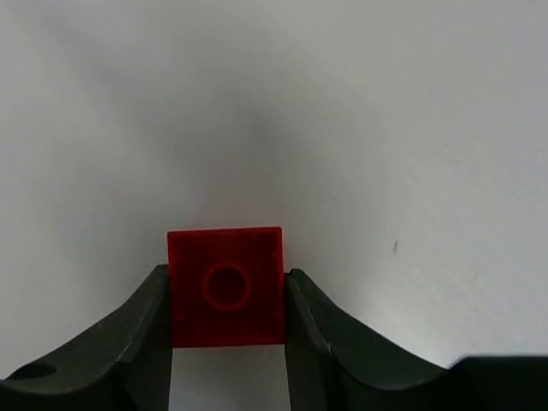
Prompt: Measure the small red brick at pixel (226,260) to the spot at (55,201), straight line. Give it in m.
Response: The distance of the small red brick at pixel (226,260) from the spot at (55,201) is about 0.067 metres.

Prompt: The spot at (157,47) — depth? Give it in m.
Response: From where the picture was taken, the spot at (157,47) is about 0.162 metres away.

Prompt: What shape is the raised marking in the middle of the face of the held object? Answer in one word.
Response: Circle

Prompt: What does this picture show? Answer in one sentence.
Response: A black gripper is holding a small red brick over a pale grey surface.

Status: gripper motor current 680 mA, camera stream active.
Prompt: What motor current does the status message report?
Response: The reported motor current is 680 mA.

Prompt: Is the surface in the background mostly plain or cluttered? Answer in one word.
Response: Plain

